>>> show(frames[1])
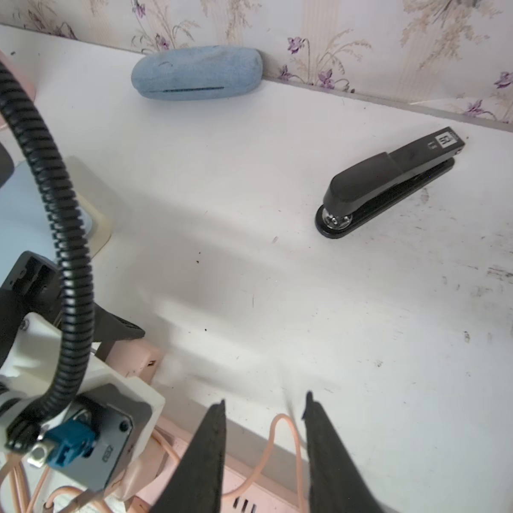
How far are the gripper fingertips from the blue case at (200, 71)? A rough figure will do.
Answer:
35 centimeters.
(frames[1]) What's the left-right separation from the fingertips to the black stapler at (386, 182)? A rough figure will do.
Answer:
Right by 10 centimeters.
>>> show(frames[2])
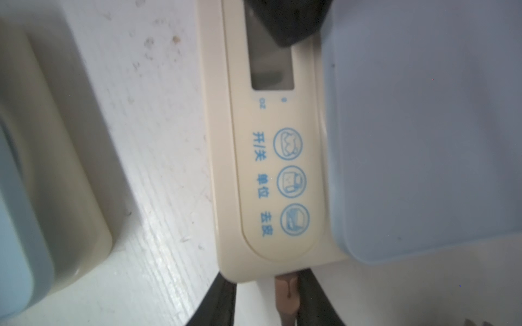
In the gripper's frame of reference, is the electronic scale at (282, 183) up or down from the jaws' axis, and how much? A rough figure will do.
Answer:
Up by 5 centimeters.
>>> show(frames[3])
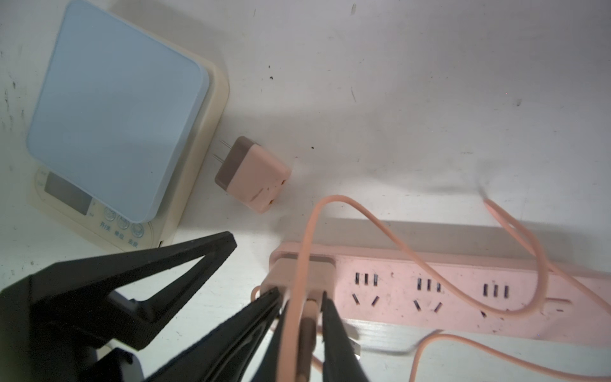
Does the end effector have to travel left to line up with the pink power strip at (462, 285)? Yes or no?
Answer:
No.
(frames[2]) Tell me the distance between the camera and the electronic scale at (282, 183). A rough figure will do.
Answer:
7 centimeters.
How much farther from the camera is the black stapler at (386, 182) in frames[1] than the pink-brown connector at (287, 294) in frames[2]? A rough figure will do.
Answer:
16 centimeters.
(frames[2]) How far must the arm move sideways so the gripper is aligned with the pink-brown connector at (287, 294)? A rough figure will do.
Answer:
Right by 1 centimeter.
